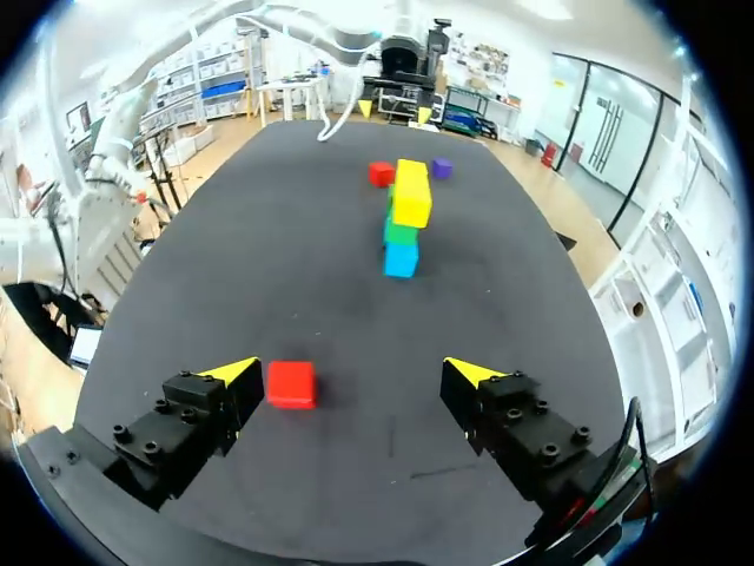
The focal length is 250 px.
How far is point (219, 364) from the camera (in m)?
0.184
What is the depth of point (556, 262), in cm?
31.2
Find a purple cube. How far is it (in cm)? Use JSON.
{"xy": [441, 165], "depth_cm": 41.3}
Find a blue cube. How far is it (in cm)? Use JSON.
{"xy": [402, 256], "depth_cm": 24.8}
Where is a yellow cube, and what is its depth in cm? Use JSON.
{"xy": [412, 195], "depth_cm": 21.5}
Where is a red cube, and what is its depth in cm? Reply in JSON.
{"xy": [289, 377], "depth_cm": 15.8}
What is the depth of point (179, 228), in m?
0.298
